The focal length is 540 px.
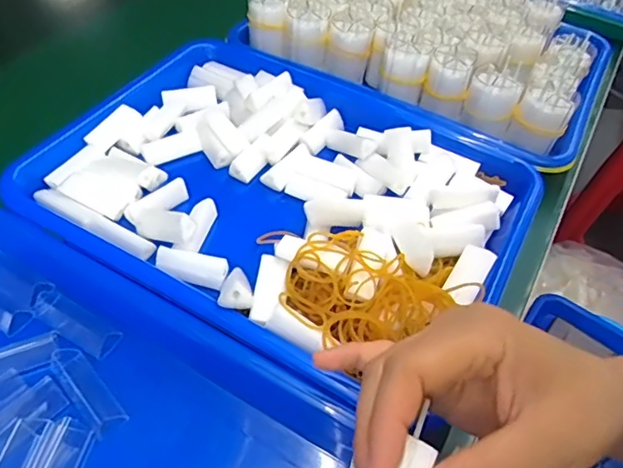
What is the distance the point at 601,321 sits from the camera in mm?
719

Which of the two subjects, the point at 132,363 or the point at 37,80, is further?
the point at 37,80

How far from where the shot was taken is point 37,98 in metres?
1.431

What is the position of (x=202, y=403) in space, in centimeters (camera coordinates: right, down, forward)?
(-6.2, 9.5, 30.1)

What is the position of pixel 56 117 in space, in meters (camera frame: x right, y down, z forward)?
(-0.703, -0.322, 1.461)

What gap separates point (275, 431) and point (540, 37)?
41.4 centimetres

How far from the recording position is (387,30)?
468mm

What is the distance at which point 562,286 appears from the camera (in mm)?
1052

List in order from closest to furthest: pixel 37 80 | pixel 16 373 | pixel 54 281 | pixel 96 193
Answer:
pixel 16 373 < pixel 54 281 < pixel 96 193 < pixel 37 80

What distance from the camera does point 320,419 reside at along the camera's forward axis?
285mm

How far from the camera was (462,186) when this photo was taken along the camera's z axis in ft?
1.321

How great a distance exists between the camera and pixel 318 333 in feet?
0.982

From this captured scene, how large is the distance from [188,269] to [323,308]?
0.091m

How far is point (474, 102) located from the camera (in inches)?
17.50

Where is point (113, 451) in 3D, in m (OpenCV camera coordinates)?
(-0.104, 0.115, 0.280)

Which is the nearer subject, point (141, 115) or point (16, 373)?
point (16, 373)

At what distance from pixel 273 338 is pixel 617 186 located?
1061 mm

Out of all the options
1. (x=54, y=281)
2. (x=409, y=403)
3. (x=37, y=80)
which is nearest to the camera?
(x=409, y=403)

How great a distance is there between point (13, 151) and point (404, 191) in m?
1.423

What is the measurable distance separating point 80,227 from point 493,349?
263mm

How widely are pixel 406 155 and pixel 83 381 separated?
0.276 metres

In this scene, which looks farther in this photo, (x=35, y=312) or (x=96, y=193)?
(x=96, y=193)

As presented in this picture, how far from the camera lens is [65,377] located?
300 millimetres
